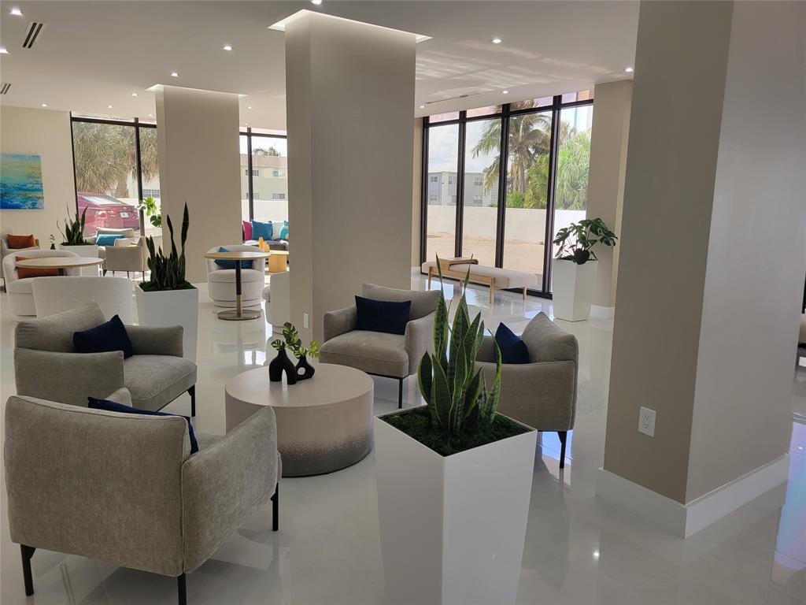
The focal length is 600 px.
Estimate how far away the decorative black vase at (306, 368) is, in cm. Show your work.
Edges: (303, 354), (303, 380)
Real size ≈ 15.0 cm
Size in the image = 380 - 354 = 26 px
Distance from the camera = focal length · real size / size in the image = 600 · 15.0 / 26 = 346.2 cm
